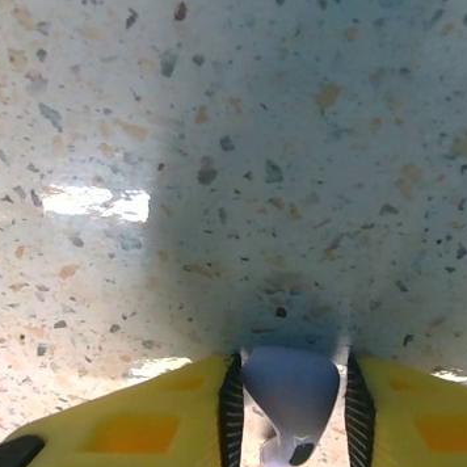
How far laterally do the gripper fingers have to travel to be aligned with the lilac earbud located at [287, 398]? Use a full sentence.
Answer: I need to move sideways to line up with the lilac earbud located at [287, 398], and the move is 0.1 cm left.
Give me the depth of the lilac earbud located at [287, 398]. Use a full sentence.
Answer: From where the picture was taken, the lilac earbud located at [287, 398] is about 8.5 cm away.
